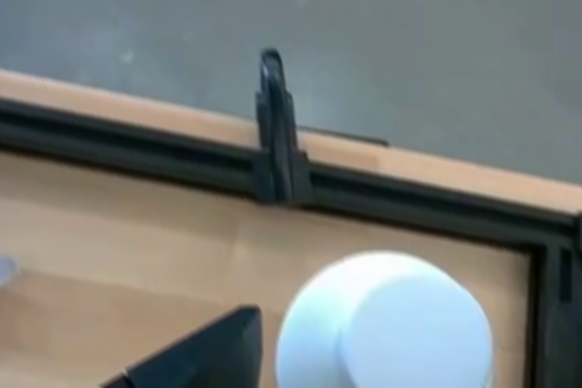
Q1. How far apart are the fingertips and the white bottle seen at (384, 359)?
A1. 2.1cm

